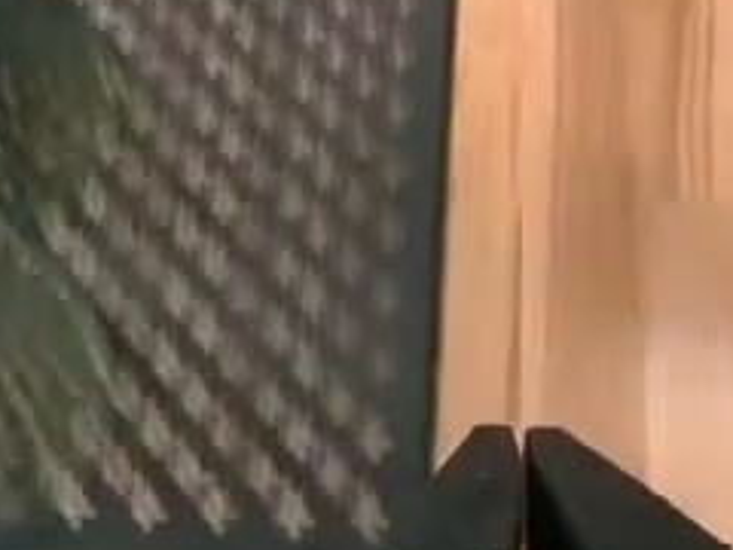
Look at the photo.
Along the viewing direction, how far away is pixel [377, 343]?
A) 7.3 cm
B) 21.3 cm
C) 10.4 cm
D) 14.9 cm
B
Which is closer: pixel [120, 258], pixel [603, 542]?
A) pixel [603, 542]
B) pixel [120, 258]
A
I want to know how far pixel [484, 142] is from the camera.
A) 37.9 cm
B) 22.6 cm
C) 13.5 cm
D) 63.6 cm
A
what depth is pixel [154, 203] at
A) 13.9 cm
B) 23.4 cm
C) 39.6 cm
B
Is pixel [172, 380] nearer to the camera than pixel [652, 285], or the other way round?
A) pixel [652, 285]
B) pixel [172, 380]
B
